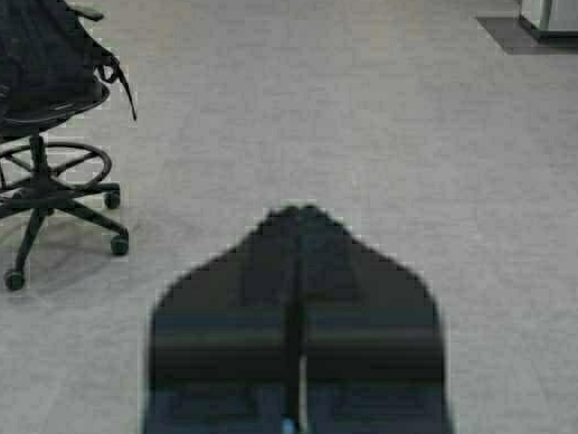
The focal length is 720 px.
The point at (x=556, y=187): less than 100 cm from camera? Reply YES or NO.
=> NO
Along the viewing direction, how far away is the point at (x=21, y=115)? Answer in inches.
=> Approximately 83.5 in.
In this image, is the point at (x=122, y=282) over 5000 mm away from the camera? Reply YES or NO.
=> NO
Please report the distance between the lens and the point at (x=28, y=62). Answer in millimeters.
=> The point at (x=28, y=62) sits about 2149 mm away.
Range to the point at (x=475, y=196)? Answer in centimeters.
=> About 277.0 cm.
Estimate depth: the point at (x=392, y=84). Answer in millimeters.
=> Its depth is about 3957 mm.
